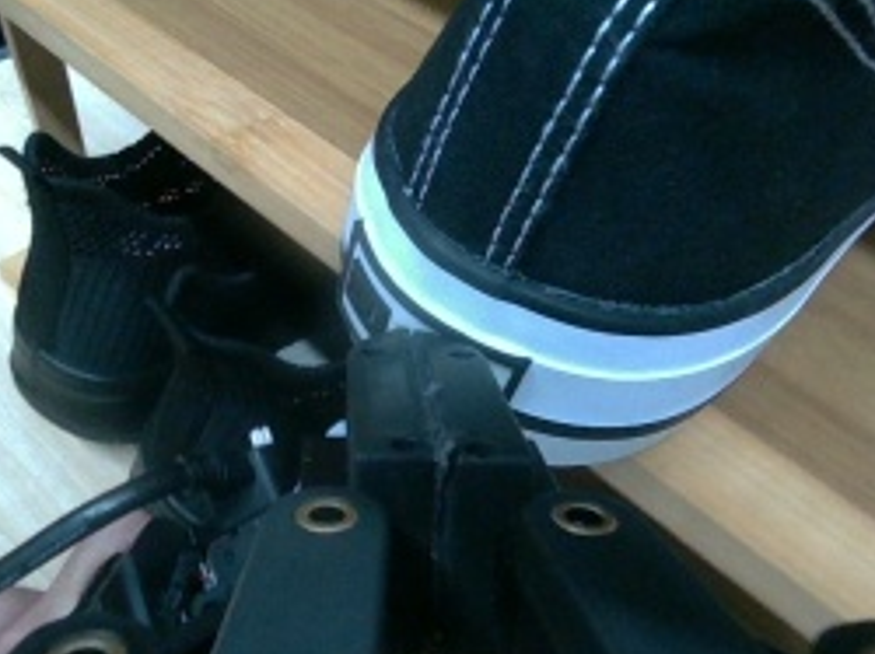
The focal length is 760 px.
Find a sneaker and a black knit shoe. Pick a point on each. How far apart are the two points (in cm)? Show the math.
Sneaker: at (677, 106), depth ≈ 9.3 cm
Black knit shoe: at (120, 201), depth ≈ 25.0 cm
Offset across the image ≈ 11.4 cm
Depth offset = 25.0 - 9.3 = 15.7 cm
Distance = sqrt(offset across the image^2 + depth offset^2) = sqrt(11.4^2 + 15.7^2) = 19.4 cm
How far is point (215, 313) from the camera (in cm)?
22.7
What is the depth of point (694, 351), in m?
0.113
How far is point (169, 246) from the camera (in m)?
0.265
